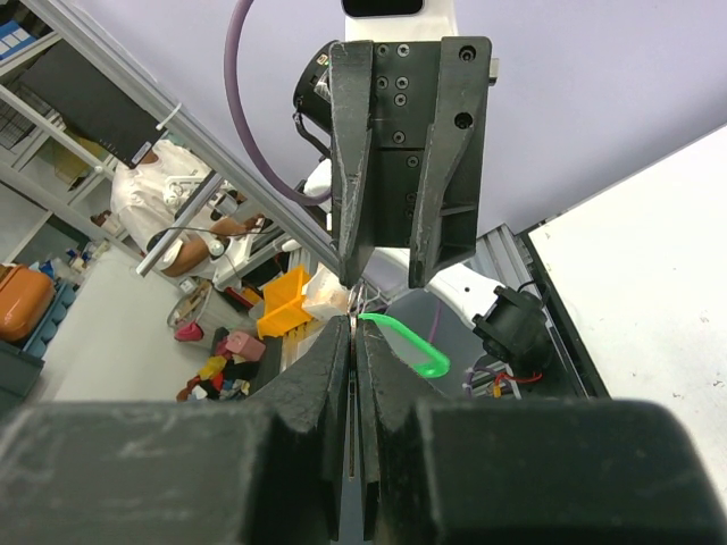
The distance from the camera to pixel [251, 384] comes out to 96 inches.
The distance from the camera to pixel [38, 136] comes out to 90 inches.
The nearer to the camera, of pixel [242, 494] and pixel [621, 86], is pixel [242, 494].
Comparing pixel [678, 169] and pixel [636, 333], the smaller distance from the camera belongs to pixel [636, 333].
